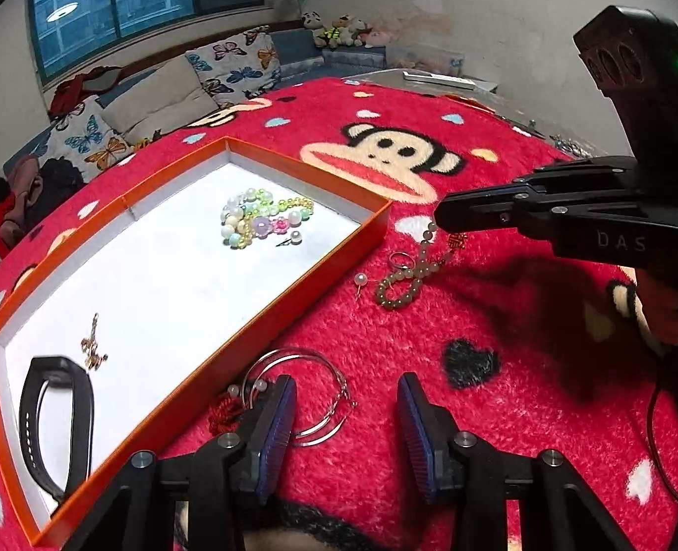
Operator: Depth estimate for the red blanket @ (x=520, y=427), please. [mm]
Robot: Around 117 mm.
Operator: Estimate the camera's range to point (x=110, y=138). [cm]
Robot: Around 112.3 cm.
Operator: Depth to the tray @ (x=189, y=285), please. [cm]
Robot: Around 17.9 cm.
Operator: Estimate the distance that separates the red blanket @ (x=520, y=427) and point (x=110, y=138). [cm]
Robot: Around 180.3 cm.
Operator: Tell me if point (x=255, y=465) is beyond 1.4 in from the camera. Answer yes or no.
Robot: Yes.
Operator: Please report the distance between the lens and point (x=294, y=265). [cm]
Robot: Around 19.0 cm.
